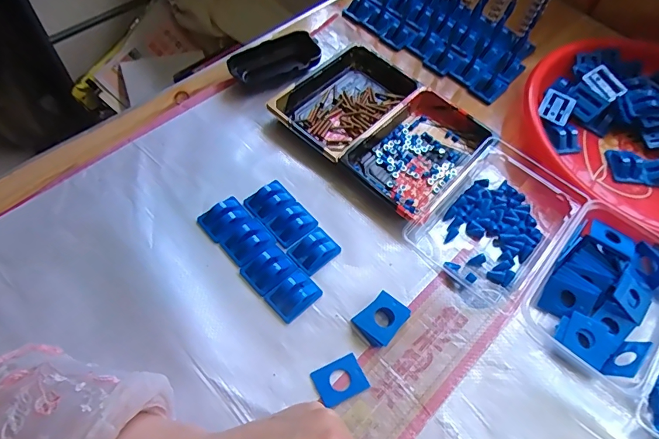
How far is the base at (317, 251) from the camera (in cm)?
40.5
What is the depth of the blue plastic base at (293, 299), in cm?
38.6
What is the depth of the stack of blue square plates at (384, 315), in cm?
38.2
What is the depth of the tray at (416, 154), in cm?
46.4
